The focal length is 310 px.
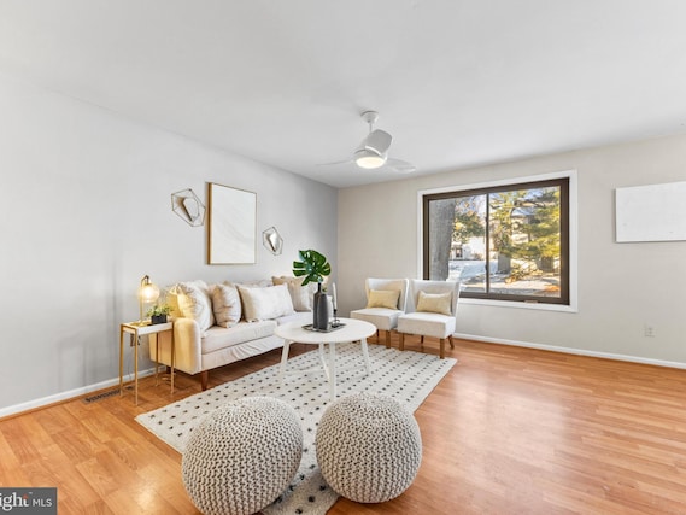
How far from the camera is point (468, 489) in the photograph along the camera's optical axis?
4.96 feet

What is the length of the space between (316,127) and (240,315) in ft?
6.88

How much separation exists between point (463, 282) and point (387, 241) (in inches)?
53.2

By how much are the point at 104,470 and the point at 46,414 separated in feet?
3.64

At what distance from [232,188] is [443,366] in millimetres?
3196

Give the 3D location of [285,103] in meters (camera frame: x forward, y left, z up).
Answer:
(2.69, 0.48, 1.31)

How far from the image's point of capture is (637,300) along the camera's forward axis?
3.24m

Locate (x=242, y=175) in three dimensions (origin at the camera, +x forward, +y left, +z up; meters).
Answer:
(4.07, 1.27, 1.05)

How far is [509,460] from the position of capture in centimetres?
172

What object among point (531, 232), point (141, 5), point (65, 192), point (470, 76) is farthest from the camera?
point (531, 232)

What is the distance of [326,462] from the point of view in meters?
1.48

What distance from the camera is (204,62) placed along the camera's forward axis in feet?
7.14

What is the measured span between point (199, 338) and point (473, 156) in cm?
366

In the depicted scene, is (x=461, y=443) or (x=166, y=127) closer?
(x=461, y=443)

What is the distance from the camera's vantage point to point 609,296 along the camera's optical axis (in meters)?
3.40

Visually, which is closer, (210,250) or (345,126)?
(345,126)

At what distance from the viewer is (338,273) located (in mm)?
5657

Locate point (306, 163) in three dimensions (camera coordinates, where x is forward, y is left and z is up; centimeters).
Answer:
(431, 48, 129)

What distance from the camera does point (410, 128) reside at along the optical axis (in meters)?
3.10

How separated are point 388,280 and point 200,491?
11.6 ft

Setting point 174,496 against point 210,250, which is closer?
point 174,496

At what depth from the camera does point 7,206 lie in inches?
94.8

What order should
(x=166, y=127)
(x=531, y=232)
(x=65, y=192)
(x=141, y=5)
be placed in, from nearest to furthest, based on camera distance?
(x=141, y=5) → (x=65, y=192) → (x=166, y=127) → (x=531, y=232)
